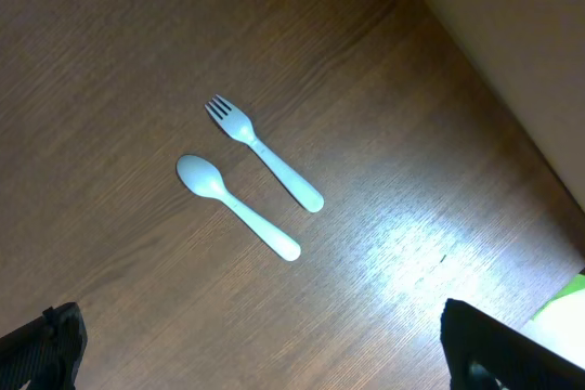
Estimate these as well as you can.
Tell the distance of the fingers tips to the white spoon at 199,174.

0.269 m away.

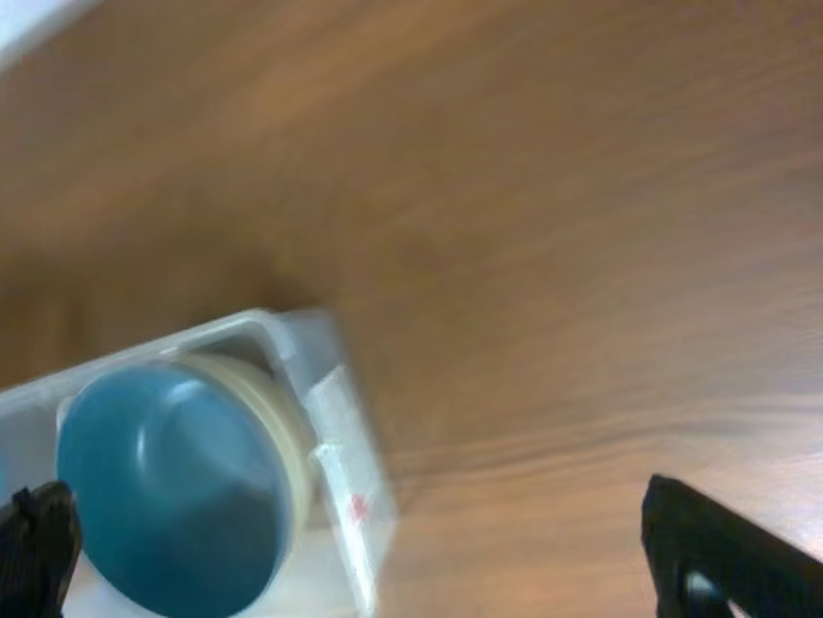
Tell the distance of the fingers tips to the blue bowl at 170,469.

0.336 m away.

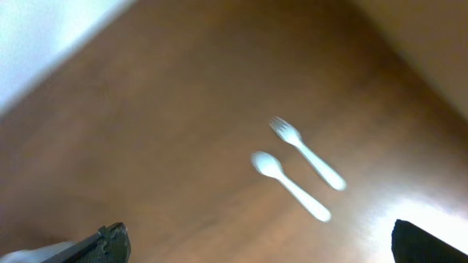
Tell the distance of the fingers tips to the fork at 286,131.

0.357 m away.

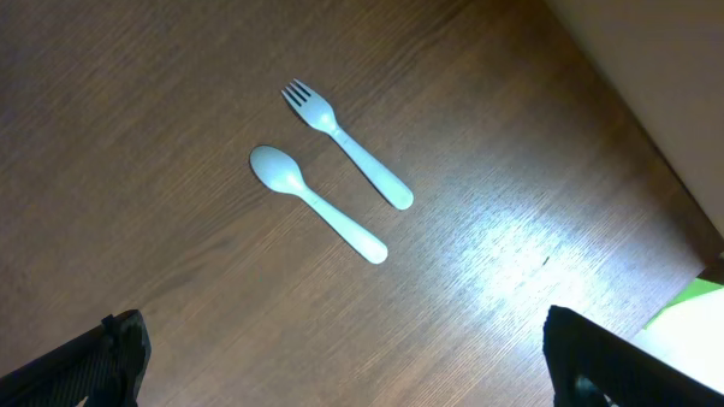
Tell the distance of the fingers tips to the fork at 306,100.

0.283 m away.

